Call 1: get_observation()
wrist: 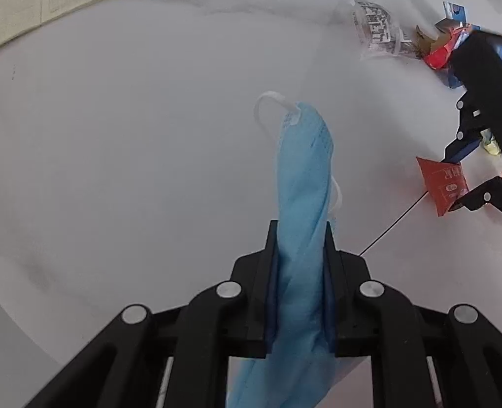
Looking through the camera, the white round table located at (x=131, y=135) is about 247 mm away.
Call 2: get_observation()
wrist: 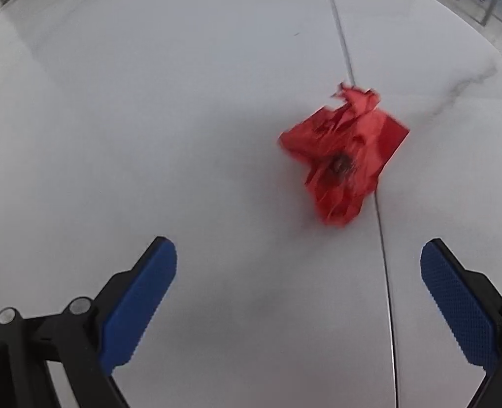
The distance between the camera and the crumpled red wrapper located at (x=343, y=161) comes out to 148 mm.
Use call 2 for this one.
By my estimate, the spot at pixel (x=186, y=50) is 235 mm from the camera.
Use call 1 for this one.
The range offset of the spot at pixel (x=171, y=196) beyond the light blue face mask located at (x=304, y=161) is 127 mm.
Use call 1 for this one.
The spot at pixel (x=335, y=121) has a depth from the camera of 269 mm.
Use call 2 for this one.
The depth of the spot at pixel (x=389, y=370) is 138 mm.
